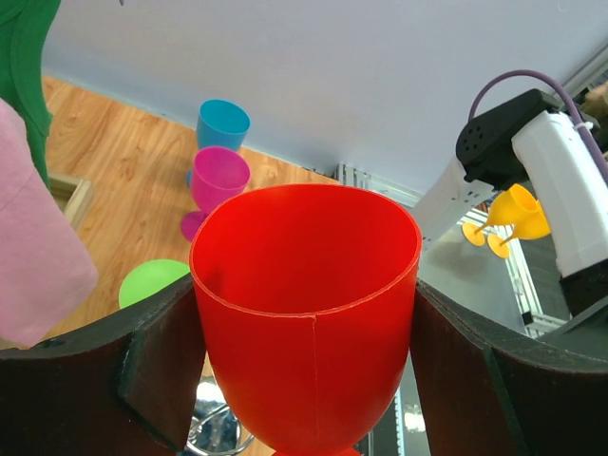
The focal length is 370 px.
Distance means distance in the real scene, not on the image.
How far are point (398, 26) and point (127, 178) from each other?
1.842 feet

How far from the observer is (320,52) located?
713 mm

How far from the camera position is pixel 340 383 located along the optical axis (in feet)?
0.327

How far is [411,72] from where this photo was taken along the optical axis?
2.415 feet

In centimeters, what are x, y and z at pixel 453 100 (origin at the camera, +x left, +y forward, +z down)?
(-30.4, 78.0, -27.8)

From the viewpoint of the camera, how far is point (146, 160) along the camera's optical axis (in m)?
0.703

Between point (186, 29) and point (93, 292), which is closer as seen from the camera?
point (93, 292)

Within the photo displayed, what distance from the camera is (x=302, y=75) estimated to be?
0.753m

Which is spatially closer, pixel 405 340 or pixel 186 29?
pixel 405 340

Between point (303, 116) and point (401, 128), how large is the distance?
0.737ft

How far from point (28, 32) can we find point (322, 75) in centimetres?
54.1

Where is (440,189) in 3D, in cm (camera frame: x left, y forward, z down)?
(-18.6, 52.9, -6.0)

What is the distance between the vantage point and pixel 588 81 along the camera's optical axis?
2.310 ft

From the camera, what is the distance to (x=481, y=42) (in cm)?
68.2

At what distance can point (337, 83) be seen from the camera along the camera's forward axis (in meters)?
0.763

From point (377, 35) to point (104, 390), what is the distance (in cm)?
74.5

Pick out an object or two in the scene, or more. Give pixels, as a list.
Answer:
- red wine glass (304,285)

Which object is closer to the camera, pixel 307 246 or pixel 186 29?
pixel 307 246
